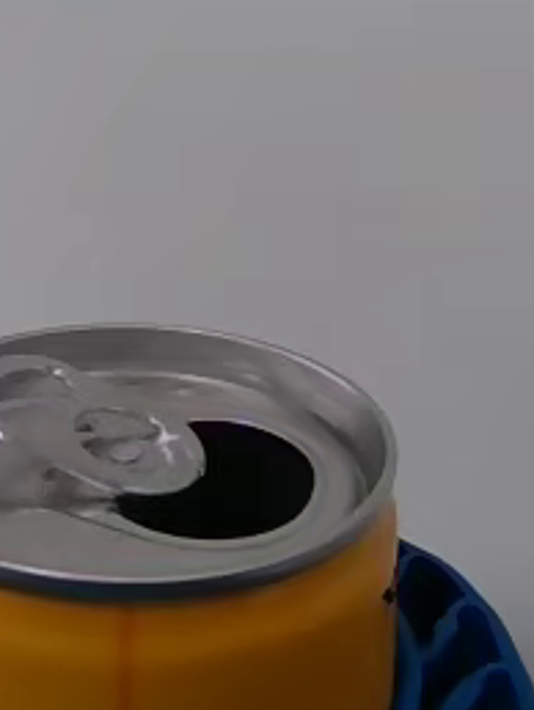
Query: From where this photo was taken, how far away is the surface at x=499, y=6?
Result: Around 9.4 in.
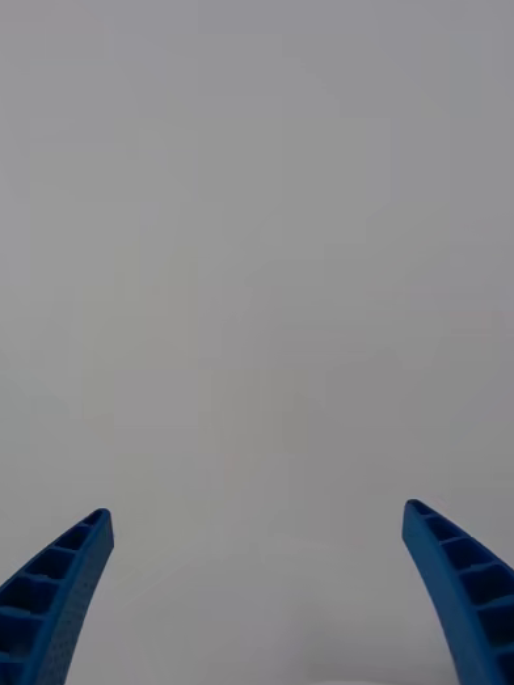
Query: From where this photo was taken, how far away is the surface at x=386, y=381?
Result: Around 7.9 in.
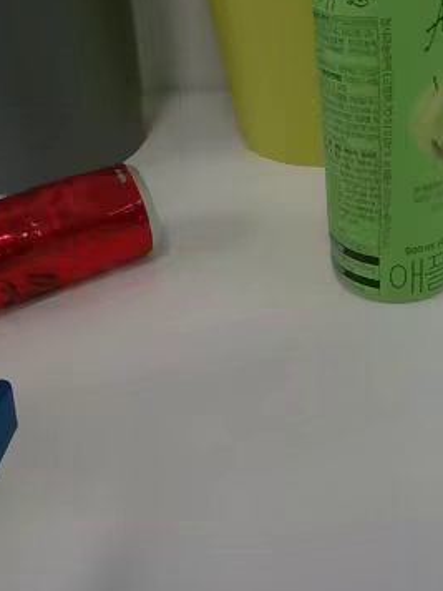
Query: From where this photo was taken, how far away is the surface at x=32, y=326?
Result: Around 13.4 in.
